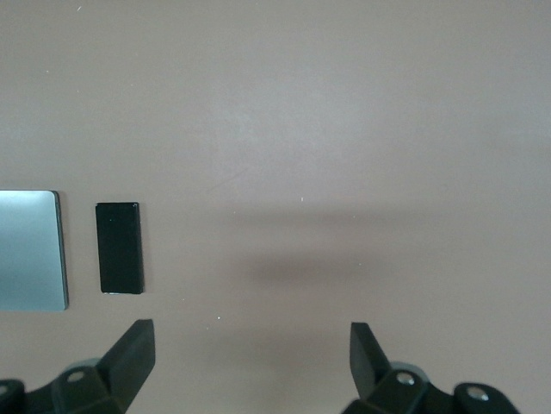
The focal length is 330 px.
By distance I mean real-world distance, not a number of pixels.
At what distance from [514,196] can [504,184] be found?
0.025 m

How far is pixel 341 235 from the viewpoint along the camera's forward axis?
54.9 cm

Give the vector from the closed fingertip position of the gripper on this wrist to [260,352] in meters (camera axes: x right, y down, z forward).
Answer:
(-0.019, 0.191, 0.416)

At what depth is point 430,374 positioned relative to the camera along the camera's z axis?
57.1 centimetres

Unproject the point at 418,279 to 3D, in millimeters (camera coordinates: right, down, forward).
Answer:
(235, 117, 552)

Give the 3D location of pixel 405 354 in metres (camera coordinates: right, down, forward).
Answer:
(0.219, 0.252, 0.569)

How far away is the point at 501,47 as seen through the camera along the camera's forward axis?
19.80 inches

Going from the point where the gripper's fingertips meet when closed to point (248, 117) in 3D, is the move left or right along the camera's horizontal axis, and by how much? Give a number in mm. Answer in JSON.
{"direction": "left", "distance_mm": 36}

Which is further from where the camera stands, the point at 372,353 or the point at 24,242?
the point at 24,242

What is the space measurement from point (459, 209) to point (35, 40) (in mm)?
734

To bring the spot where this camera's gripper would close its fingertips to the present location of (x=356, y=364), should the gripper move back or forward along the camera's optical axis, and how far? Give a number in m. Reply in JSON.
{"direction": "back", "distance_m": 0.025}

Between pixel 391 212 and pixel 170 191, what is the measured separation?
1.191 ft

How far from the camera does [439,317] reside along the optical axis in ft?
1.833

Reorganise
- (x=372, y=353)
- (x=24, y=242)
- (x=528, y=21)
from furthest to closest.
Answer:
(x=24, y=242) → (x=528, y=21) → (x=372, y=353)

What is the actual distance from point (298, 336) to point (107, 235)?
0.367 meters

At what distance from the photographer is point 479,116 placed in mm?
517

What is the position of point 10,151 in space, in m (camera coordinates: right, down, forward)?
(-0.448, -0.095, 0.553)

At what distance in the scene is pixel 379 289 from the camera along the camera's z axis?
0.557 meters

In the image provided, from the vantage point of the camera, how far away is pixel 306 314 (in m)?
0.567

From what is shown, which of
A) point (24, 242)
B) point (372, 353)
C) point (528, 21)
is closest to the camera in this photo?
point (372, 353)

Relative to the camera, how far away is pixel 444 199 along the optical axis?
1.755 feet

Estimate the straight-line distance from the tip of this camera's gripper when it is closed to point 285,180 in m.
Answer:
0.392

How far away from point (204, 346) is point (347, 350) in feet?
0.817

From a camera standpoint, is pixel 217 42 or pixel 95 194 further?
pixel 95 194

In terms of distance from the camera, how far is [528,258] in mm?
541

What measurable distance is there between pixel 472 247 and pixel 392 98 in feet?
0.904

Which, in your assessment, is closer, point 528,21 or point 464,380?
point 528,21
